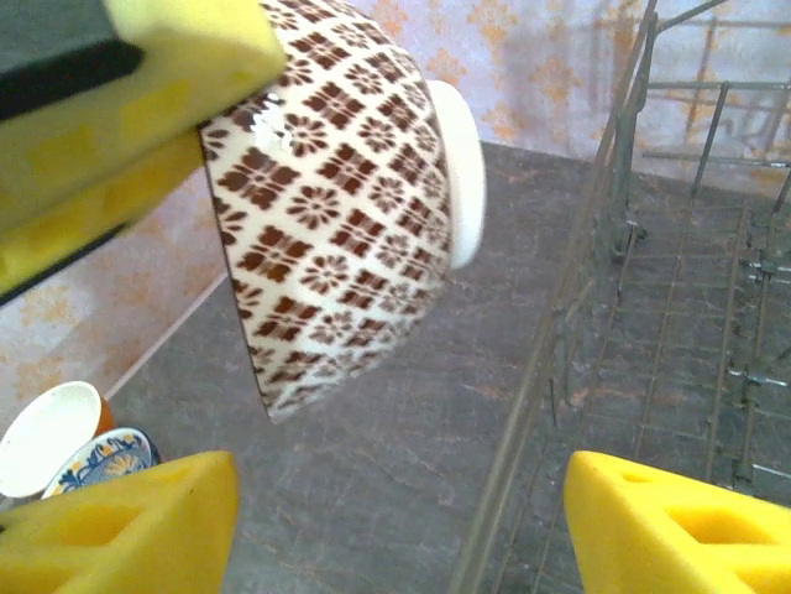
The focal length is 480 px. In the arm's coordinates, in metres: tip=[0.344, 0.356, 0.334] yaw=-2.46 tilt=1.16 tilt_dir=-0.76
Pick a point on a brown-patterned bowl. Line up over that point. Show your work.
Brown-patterned bowl: at (335, 223)
Spot straight below the gripper: (475, 558)
Error right in the picture: about -0.001 m
Error up in the picture: about 0.032 m
Picture right, in the arm's axes = (cos(yaw), sin(yaw)) = (cos(-2.46), sin(-2.46)) = (-0.777, -0.630)
Picture up, in the arm's axes = (-sin(yaw), cos(yaw)) = (0.630, -0.777)
Move = error right * picture right + error up * picture up = -0.001 * (-0.777, -0.630) + 0.032 * (0.630, -0.777) = (0.021, -0.024) m
Target = tip + move = (0.344, 0.356) + (0.021, -0.024) = (0.365, 0.332) m
Distance to move = sqrt(0.021^2 + (-0.024)^2) = 0.032 m
Lined up already (within 0.02 m)? 0.032 >= 0.02, so no
